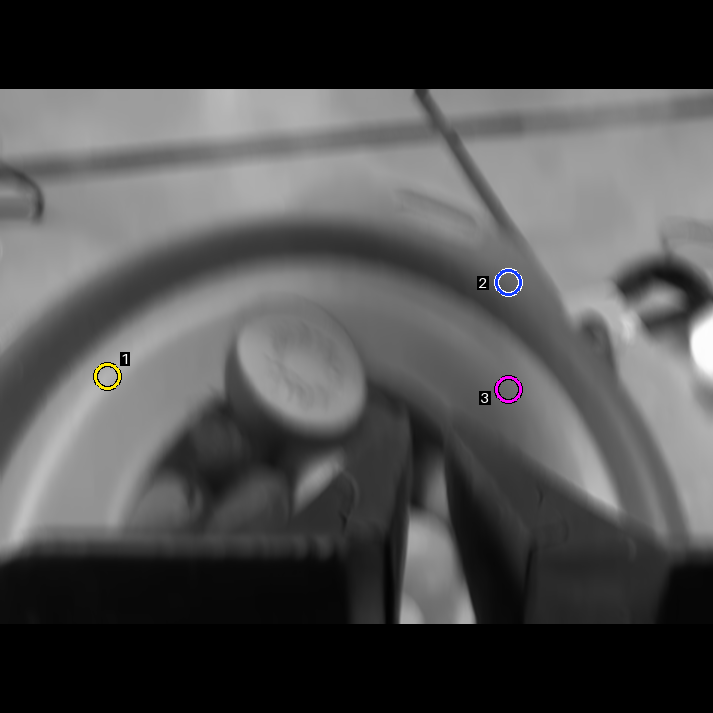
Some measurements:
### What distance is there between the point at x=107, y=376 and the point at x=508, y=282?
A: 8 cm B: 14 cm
B: 14 cm

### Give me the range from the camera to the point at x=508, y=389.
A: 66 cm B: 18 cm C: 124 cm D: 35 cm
B: 18 cm

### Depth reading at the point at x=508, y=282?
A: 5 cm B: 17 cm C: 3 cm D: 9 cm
B: 17 cm

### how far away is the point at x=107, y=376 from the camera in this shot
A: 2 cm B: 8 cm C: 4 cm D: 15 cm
D: 15 cm

